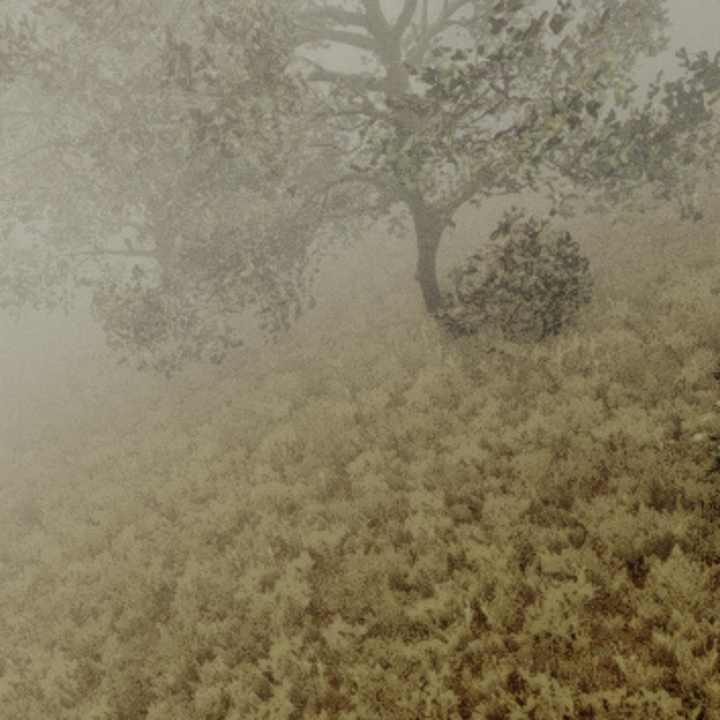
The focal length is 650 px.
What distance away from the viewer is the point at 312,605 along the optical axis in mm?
7587

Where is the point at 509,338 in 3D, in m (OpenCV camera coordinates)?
(2.81, -0.34, 13.42)

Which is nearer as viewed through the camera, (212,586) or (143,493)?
(212,586)

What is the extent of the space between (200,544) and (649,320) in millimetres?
8253

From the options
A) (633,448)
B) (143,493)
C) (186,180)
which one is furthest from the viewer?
(186,180)

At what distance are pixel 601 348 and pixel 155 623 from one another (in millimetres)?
8738

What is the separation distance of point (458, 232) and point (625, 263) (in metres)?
8.03

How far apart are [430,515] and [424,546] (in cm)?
61

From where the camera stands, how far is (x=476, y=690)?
18.8ft

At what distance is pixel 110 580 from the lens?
27.8 feet

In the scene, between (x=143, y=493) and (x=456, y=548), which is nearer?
(x=456, y=548)

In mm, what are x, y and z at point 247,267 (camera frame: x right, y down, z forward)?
(-2667, -2071, 15010)

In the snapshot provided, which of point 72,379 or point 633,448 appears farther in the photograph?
point 72,379

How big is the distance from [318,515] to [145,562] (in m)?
2.80

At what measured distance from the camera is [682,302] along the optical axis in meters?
12.6

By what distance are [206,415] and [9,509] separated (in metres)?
4.69

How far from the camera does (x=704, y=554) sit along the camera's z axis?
6.95 m

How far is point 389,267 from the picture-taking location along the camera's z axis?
21544mm

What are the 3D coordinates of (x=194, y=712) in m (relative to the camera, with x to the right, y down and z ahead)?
(-1.67, 3.58, 6.09)

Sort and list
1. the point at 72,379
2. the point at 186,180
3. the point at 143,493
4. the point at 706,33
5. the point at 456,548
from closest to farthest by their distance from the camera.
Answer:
the point at 456,548, the point at 143,493, the point at 186,180, the point at 72,379, the point at 706,33

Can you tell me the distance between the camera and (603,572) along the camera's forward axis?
670 cm

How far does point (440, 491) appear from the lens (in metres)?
8.75

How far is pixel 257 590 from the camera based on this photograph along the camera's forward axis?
7.76m
